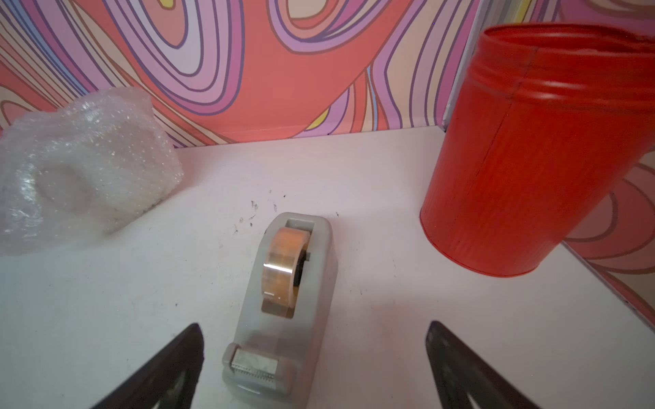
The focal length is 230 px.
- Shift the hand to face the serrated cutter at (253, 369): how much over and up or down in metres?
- Left 0.036 meters, down 0.042 meters.
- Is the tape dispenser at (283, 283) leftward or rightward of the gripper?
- Left.
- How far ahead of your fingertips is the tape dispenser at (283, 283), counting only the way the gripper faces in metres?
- 0.048 meters.
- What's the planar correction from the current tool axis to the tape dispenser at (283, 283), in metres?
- Left 0.023 meters, down 0.021 meters.
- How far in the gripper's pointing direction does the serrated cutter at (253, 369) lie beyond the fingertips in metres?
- 0.011 meters.
